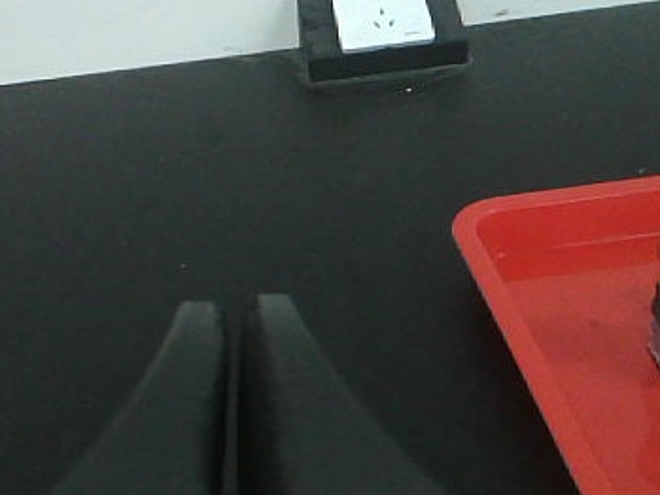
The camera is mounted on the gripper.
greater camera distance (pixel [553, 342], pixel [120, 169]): pixel [120, 169]
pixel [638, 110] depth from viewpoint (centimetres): 75.3
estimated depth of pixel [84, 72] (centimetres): 89.6
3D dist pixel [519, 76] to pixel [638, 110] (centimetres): 10.8
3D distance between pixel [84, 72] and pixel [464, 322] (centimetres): 51.6
